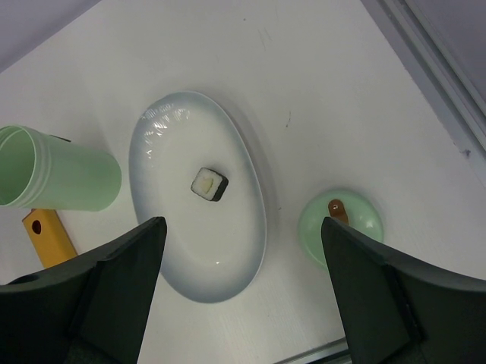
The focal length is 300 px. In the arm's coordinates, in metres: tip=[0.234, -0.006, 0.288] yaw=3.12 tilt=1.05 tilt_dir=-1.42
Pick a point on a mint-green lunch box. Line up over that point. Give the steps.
Mint-green lunch box: pixel (57, 180)
Where the gripper would land: (300, 229)
Error right in the image ≈ -0.301 m
Error up in the image ≈ 0.065 m
Image right, in the arm's axes = (cos(yaw), sin(yaw)) = (cos(3.12), sin(3.12)) = (-1.000, 0.022)
Image up, in the arm's axes = (-sin(yaw), cos(yaw)) = (-0.022, -1.000)
Move = error right * image right + error up * image up = -0.301 * (-1.000, 0.022) + 0.065 * (-0.022, -1.000) = (0.300, -0.072) m
Target = tip + move = (0.234, -0.006) + (0.300, -0.072) = (0.534, -0.078) m
Length of the move = sqrt(0.300^2 + (-0.072)^2) = 0.309 m
Lined up to begin with (within 0.02 m)? 0.309 >= 0.02, so no
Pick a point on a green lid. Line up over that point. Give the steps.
Green lid: pixel (366, 219)
Where the gripper would land: (300, 229)
Error right in the image ≈ 0.082 m
Error up in the image ≈ 0.012 m
Image right, in the arm's axes = (cos(yaw), sin(yaw)) = (cos(3.12), sin(3.12)) = (-1.000, 0.022)
Image up, in the arm's axes = (-sin(yaw), cos(yaw)) = (-0.022, -1.000)
Move = error right * image right + error up * image up = 0.082 * (-1.000, 0.022) + 0.012 * (-0.022, -1.000) = (-0.082, -0.010) m
Target = tip + move = (0.234, -0.006) + (-0.082, -0.010) = (0.152, -0.016) m
Length of the move = sqrt((-0.082)^2 + (-0.010)^2) = 0.083 m
Lined up to begin with (within 0.02 m)? 0.083 >= 0.02, so no
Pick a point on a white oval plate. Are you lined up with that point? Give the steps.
White oval plate: pixel (197, 258)
Where the gripper would land: (300, 229)
Error right in the image ≈ -0.153 m
Error up in the image ≈ -0.041 m
Image right, in the arm's axes = (cos(yaw), sin(yaw)) = (cos(3.12), sin(3.12)) = (-1.000, 0.022)
Image up, in the arm's axes = (-sin(yaw), cos(yaw)) = (-0.022, -1.000)
Move = error right * image right + error up * image up = -0.153 * (-1.000, 0.022) + (-0.041) * (-0.022, -1.000) = (0.154, 0.038) m
Target = tip + move = (0.234, -0.006) + (0.154, 0.038) = (0.388, 0.032) m
Length of the move = sqrt(0.154^2 + 0.038^2) = 0.159 m
Lined up (within 0.02 m)? 0.159 >= 0.02, so no
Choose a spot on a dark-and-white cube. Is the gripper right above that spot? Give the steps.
Dark-and-white cube: pixel (209, 184)
Where the gripper would land: (300, 229)
Error right in the image ≈ -0.125 m
Error up in the image ≈ 0.064 m
Image right, in the arm's axes = (cos(yaw), sin(yaw)) = (cos(3.12), sin(3.12)) = (-1.000, 0.022)
Image up, in the arm's axes = (-sin(yaw), cos(yaw)) = (-0.022, -1.000)
Move = error right * image right + error up * image up = -0.125 * (-1.000, 0.022) + 0.064 * (-0.022, -1.000) = (0.124, -0.067) m
Target = tip + move = (0.234, -0.006) + (0.124, -0.067) = (0.358, -0.073) m
Length of the move = sqrt(0.124^2 + (-0.067)^2) = 0.141 m
Lined up (within 0.02 m)? 0.141 >= 0.02, so no
